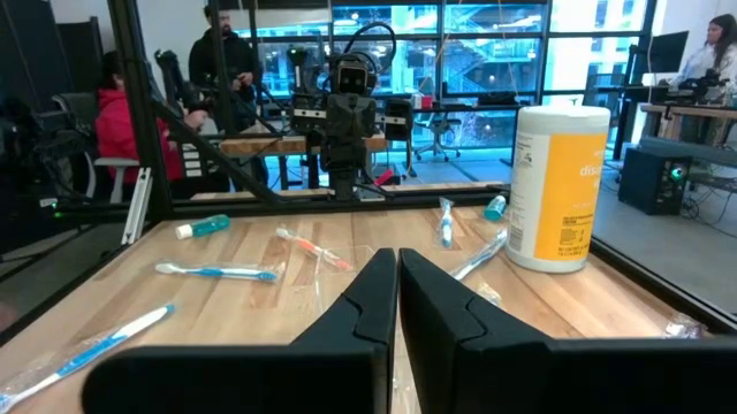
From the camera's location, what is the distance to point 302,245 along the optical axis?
0.603 metres

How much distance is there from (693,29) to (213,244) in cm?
475.8

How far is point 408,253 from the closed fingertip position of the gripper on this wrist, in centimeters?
0.8

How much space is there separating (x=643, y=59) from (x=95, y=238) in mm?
5073

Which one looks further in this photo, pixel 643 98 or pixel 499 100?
pixel 499 100

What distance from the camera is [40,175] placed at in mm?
714

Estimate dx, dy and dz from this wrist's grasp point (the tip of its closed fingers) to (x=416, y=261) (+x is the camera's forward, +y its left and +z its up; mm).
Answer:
(-14, -2, 4)

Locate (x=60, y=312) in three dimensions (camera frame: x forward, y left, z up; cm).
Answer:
(43.9, 36.1, -12.8)

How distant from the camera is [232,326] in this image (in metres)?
0.407

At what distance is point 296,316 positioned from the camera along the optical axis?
0.421 metres

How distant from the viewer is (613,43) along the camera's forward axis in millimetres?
4519

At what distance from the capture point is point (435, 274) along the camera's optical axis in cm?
8.6

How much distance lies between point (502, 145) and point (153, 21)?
3989 mm

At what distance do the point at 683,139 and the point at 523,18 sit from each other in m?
2.260

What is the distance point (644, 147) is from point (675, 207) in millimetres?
527

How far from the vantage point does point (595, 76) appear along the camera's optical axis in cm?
454.6

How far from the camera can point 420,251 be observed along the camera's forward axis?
0.574 metres

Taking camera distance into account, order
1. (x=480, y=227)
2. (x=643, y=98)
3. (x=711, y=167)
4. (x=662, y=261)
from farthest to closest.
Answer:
(x=643, y=98)
(x=711, y=167)
(x=662, y=261)
(x=480, y=227)

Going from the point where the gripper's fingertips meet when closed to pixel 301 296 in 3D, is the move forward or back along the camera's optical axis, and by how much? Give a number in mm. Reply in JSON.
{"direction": "forward", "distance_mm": 354}

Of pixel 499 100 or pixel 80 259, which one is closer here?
pixel 80 259

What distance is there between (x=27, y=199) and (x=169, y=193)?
0.264 metres

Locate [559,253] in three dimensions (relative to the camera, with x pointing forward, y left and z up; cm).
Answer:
(46.5, -24.0, -6.1)

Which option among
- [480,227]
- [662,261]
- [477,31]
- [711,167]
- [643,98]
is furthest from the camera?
[477,31]

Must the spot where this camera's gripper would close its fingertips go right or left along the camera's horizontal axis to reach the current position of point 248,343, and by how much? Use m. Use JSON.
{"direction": "left", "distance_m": 0.130}

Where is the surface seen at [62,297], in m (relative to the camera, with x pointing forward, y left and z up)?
(0.472, 0.385, -0.118)

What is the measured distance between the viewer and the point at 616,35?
451.6 centimetres

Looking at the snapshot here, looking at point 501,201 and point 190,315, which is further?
point 501,201
